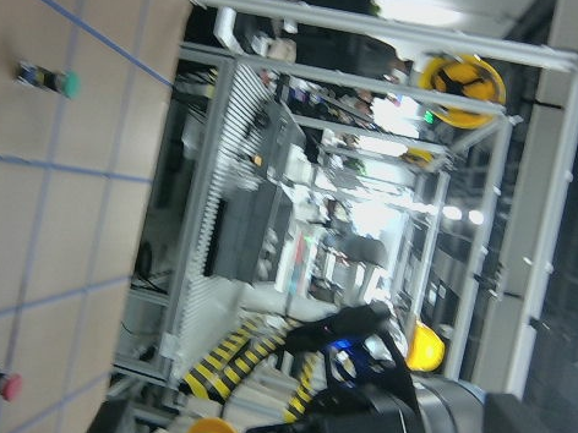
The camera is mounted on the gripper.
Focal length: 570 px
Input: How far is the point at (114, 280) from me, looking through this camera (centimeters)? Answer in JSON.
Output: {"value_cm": 88.1}
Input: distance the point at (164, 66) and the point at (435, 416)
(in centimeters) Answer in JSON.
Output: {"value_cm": 69.0}
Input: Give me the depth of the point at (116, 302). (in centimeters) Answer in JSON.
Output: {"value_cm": 89.3}
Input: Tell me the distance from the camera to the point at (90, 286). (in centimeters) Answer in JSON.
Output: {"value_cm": 83.2}
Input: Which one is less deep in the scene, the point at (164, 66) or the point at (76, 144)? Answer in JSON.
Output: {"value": "point at (76, 144)"}
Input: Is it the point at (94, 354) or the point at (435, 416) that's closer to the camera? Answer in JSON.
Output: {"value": "point at (435, 416)"}
